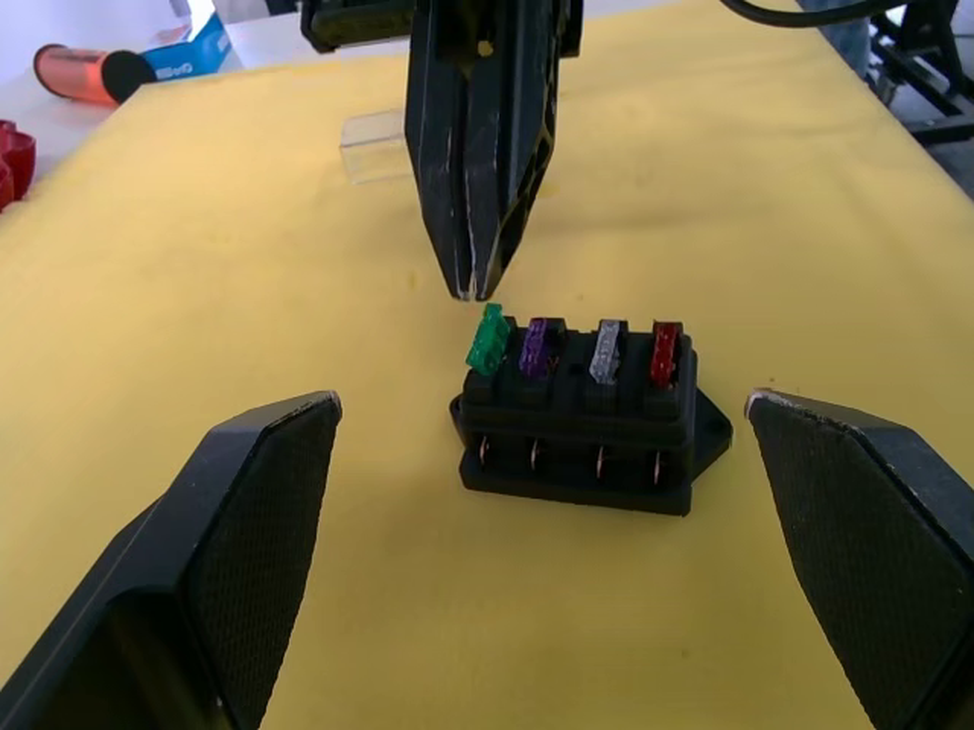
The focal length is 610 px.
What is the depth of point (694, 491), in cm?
16.0
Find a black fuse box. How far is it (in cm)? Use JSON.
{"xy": [627, 441], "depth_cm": 14.9}
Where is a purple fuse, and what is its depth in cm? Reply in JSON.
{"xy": [533, 364], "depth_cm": 15.5}
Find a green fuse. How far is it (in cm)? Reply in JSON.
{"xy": [484, 356], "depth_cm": 16.0}
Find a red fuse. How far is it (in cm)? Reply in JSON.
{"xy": [667, 333], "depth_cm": 15.2}
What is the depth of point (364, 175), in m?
0.324
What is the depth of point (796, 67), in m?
0.336
